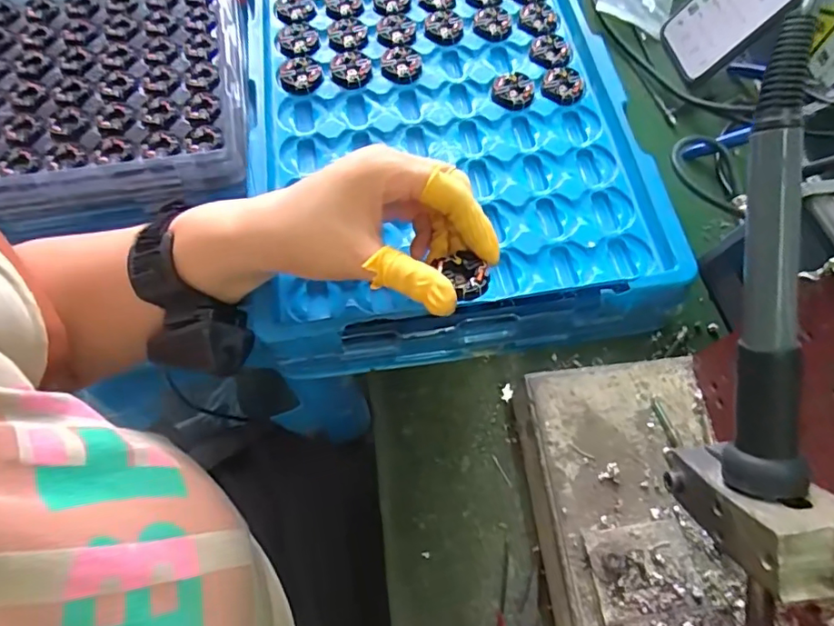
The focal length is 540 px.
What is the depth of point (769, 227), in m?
0.15
